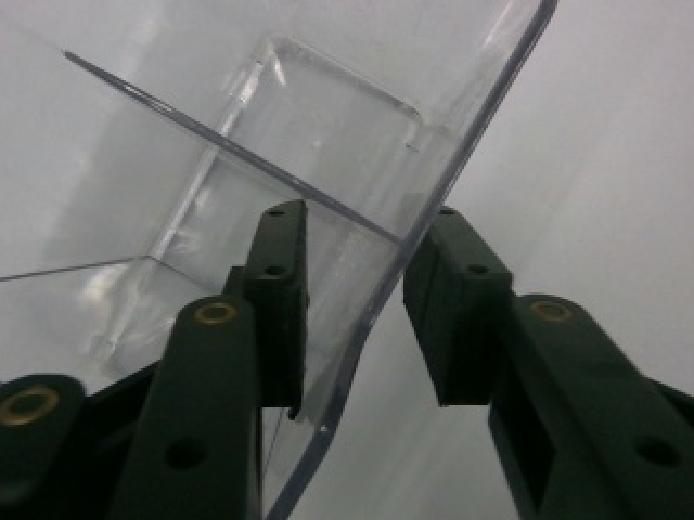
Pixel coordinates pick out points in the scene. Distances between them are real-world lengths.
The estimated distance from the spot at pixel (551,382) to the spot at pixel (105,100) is seventeen centimetres.
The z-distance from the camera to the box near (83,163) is sixteen centimetres.
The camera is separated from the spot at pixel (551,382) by six centimetres.
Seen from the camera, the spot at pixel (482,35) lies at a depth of fifteen centimetres.
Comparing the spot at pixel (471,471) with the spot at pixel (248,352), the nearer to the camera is the spot at pixel (248,352).
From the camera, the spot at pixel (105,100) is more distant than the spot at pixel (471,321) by eight centimetres.
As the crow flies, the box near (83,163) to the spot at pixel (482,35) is fourteen centimetres.
